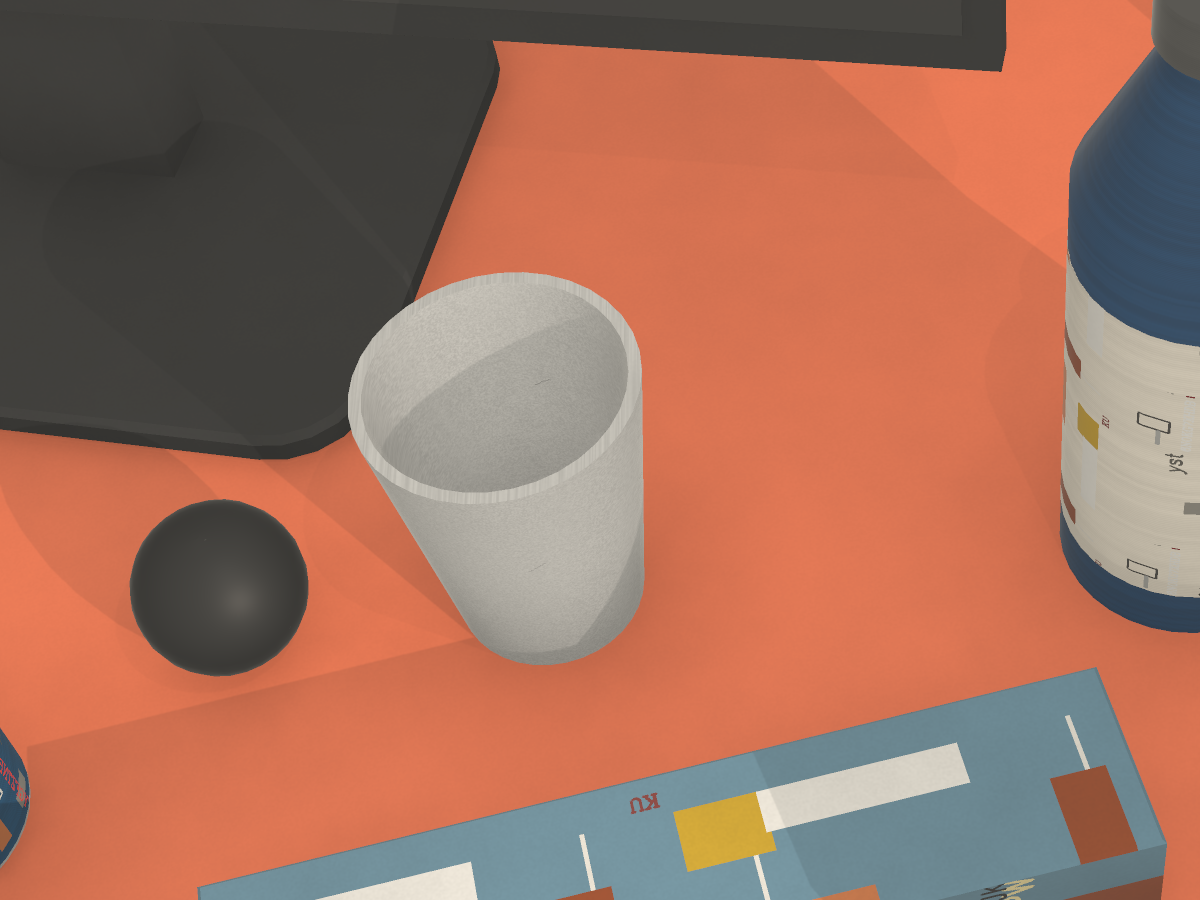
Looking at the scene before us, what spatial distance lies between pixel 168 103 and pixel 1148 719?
0.326 m

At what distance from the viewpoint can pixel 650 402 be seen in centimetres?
58.4

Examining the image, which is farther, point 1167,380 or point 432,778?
point 432,778

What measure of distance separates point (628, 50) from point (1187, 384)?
269 millimetres

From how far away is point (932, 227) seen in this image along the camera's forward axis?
607 mm

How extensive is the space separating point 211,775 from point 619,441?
0.137m

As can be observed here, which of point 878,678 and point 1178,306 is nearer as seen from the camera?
point 1178,306

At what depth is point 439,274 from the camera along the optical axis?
62.3 cm

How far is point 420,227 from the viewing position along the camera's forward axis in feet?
2.040

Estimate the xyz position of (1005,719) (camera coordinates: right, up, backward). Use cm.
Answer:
(8.5, -5.7, -46.7)

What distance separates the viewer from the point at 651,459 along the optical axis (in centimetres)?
57.2

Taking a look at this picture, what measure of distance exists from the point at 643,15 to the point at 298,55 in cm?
17.0

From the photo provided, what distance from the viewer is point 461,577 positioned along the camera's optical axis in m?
0.506

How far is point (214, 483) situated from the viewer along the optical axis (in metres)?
0.589

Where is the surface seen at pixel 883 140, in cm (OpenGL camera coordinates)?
(8.0, 8.8, -63.0)

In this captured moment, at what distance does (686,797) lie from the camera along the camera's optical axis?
0.467m

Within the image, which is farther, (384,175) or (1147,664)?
(384,175)

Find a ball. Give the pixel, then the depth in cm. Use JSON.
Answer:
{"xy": [219, 587], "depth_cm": 51.9}
